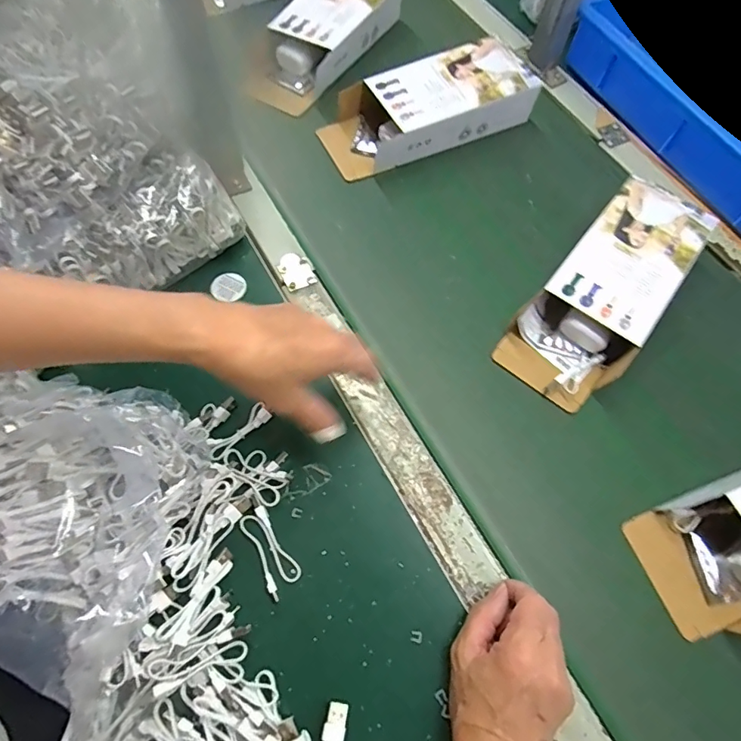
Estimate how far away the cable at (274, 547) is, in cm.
36.9
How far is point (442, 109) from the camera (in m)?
0.53
